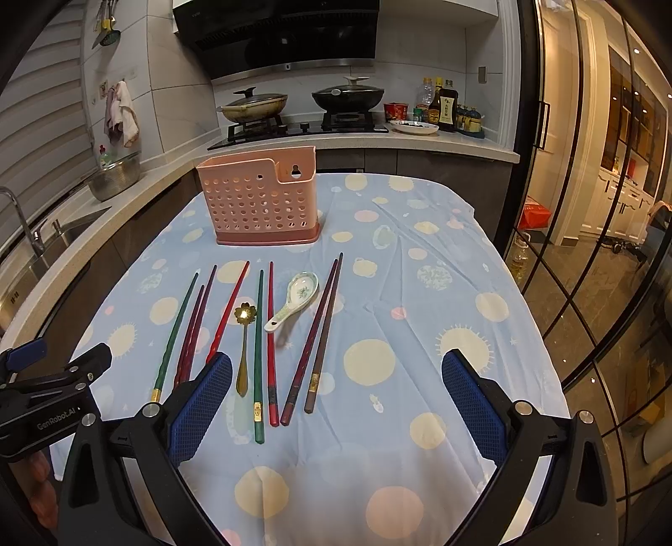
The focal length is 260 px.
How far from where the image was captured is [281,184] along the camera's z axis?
35.2 centimetres

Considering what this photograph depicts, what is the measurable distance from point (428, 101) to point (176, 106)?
124.8cm

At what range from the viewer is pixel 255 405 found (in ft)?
0.70

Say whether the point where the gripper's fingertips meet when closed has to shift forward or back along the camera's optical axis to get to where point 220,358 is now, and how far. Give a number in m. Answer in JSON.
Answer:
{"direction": "back", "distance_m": 0.029}

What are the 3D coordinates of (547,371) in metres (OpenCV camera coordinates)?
(0.246, 0.104, 0.218)

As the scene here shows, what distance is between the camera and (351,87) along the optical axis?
865 millimetres

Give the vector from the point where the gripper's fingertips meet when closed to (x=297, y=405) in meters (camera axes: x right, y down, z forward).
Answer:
(-0.039, 0.077, 0.092)

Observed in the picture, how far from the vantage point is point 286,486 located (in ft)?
0.53

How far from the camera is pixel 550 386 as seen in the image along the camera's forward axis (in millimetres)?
203

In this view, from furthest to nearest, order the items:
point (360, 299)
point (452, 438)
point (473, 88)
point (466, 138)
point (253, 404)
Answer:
point (473, 88), point (466, 138), point (360, 299), point (253, 404), point (452, 438)

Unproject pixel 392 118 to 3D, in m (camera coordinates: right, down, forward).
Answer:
(0.276, -0.830, 1.108)

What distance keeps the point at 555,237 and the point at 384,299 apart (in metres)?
2.34

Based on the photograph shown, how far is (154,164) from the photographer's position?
82.9 centimetres

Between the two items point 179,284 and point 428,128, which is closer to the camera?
point 179,284

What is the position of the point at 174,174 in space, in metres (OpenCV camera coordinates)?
(-0.588, -0.388, 0.742)

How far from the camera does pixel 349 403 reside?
22.1 centimetres

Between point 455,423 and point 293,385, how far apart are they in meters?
0.16

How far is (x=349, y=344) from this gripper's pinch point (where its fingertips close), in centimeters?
14.6

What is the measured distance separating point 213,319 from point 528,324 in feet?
1.34

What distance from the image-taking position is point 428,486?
154 mm

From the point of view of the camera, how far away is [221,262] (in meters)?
0.39

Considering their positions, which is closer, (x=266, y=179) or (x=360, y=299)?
(x=360, y=299)

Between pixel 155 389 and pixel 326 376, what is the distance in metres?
0.20

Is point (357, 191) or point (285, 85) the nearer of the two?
point (357, 191)

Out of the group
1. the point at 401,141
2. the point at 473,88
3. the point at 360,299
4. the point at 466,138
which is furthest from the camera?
the point at 473,88

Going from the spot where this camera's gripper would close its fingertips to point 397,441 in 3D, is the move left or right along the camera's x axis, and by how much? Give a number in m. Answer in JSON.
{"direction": "right", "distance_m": 0.050}

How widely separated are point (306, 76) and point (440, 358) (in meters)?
1.48
